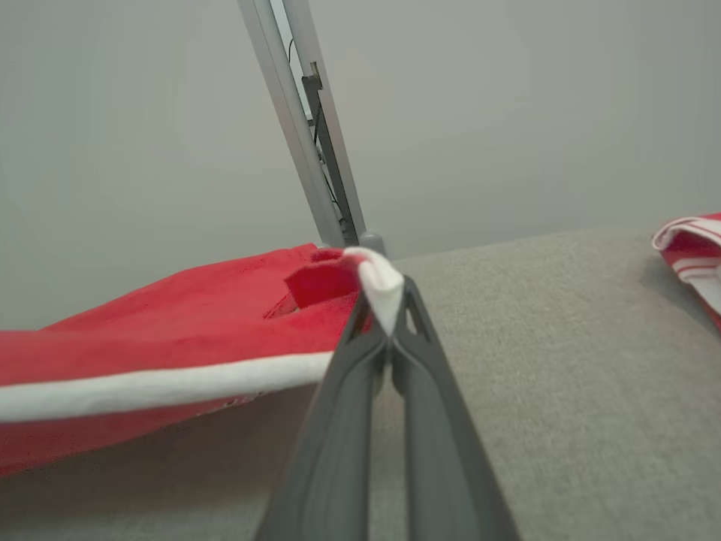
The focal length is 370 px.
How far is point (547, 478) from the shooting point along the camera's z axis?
0.130 m

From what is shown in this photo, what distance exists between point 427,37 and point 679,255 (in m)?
0.406

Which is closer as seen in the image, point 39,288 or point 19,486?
point 19,486

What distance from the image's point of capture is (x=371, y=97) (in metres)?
0.503

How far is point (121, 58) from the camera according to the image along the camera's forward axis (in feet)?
1.644

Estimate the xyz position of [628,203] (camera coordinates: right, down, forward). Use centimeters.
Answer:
(42.4, -10.6, 53.9)

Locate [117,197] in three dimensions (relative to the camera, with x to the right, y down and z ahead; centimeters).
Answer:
(-38.6, -11.6, 61.5)

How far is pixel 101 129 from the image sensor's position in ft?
1.823

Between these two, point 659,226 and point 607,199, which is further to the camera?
point 607,199

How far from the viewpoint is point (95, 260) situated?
0.685m

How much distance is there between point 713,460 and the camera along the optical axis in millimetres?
118

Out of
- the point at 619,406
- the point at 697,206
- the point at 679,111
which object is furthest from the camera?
the point at 697,206

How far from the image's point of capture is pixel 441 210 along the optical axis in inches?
22.91

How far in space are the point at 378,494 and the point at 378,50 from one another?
0.496 metres

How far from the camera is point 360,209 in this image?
0.598 meters

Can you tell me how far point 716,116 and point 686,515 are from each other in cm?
60.4

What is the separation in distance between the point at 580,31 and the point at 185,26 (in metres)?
0.498

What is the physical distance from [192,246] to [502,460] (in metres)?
0.624

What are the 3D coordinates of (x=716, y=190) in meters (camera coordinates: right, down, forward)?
(0.554, -0.125, 0.510)

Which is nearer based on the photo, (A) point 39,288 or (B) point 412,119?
(B) point 412,119

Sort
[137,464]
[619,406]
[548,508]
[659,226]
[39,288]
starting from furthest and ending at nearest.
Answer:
[39,288], [659,226], [137,464], [619,406], [548,508]

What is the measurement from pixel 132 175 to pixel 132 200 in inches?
1.77

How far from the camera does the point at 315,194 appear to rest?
587 millimetres
